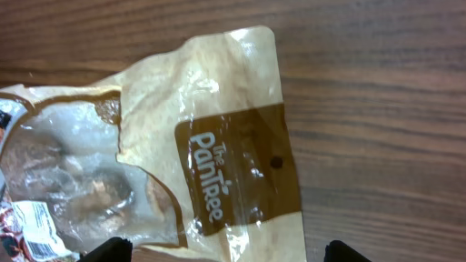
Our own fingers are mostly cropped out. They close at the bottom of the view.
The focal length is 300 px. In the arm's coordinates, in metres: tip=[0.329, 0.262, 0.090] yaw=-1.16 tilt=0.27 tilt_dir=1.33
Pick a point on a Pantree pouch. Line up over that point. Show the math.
Pantree pouch: at (193, 194)
Spot straight below the gripper: (258, 172)
Offset right in the picture ~ -0.034 m
Offset up in the picture ~ -0.010 m
Picture right, in the arm's axes = (cos(yaw), sin(yaw)) = (cos(-1.16), sin(-1.16)) = (0.399, -0.917)
Picture up, in the arm's axes = (-sin(yaw), cos(yaw)) = (0.917, 0.399)
Move = offset right * picture right + offset up * picture up = -0.034 * (0.399, -0.917) + (-0.010) * (0.917, 0.399) = (-0.023, 0.027) m
New position = tip + move = (0.329, 0.262) + (-0.023, 0.027) = (0.306, 0.289) m
Distance to move = sqrt((-0.023)**2 + 0.027**2) = 0.035 m
Lined up already (within 0.02 m)? 0.035 >= 0.02, so no
